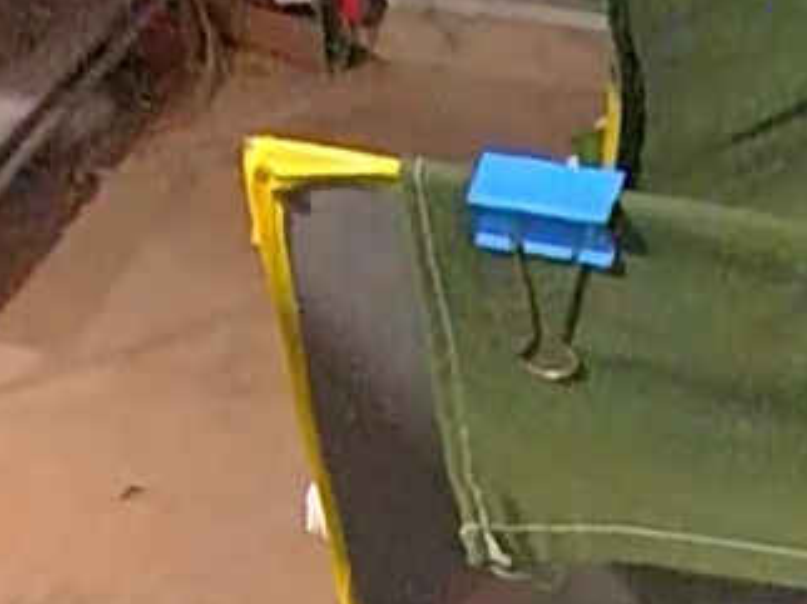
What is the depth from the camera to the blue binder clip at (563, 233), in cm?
33.0
